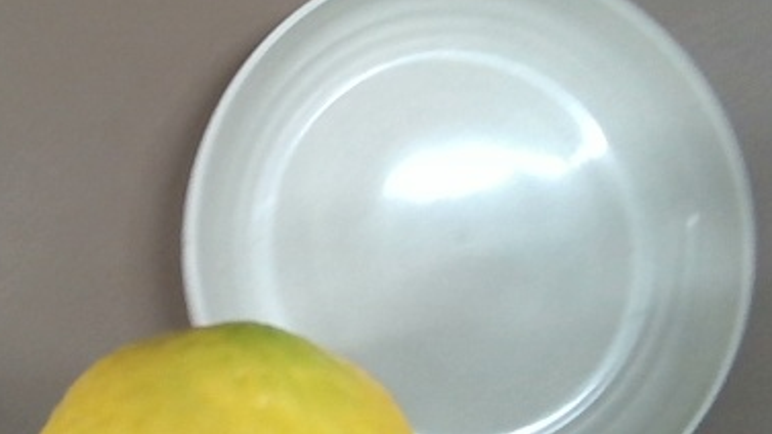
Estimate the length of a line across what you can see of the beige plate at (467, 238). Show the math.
Actual size: about 19.6 cm
Edges: (260, 45), (715, 397)
Size in the image = sqrt((715 - 260)^2 + (397 - 45)^2) = 575 px
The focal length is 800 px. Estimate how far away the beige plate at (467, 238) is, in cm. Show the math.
Depth = focal length * actual size / size in the image = 800 * 19.6 / 575 = 27.3 cm
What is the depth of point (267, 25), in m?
0.283
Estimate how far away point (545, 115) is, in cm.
28.7
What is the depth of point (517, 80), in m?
0.286
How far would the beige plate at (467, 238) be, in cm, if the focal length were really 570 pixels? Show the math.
Depth = focal length * actual size / size in the image = 570 * 19.6 / 575 = 19.4 cm
